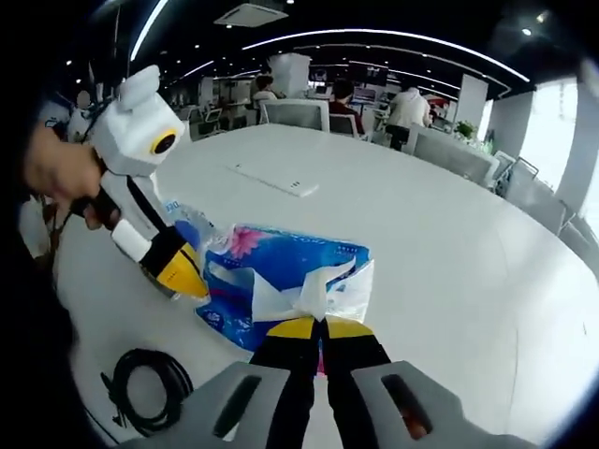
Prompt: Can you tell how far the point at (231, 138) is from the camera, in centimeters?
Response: 77.1 cm

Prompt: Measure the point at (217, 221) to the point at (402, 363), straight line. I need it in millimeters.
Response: 331 mm

